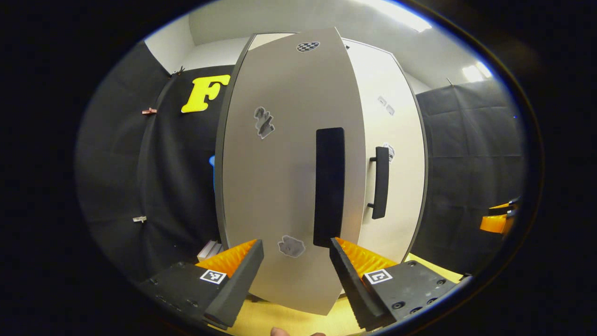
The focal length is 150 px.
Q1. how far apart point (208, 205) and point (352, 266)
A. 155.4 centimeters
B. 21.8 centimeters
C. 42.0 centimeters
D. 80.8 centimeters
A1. D. 80.8 centimeters

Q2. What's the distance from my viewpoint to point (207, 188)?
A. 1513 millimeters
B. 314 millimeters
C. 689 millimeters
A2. C. 689 millimeters

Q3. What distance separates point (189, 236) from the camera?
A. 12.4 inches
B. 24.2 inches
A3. B. 24.2 inches

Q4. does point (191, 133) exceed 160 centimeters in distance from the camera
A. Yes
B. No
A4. B. No

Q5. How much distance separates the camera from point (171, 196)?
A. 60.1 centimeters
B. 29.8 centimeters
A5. A. 60.1 centimeters

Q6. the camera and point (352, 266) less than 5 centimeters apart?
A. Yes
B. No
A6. B. No

